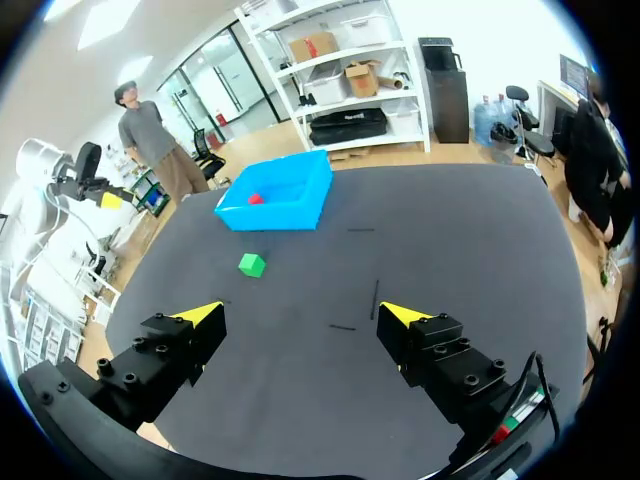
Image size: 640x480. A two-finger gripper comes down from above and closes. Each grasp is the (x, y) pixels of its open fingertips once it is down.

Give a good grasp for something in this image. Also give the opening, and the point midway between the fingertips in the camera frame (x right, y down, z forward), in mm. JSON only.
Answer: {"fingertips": [[248, 286], [259, 251]], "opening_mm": 73, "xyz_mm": [-97, 63, 369]}

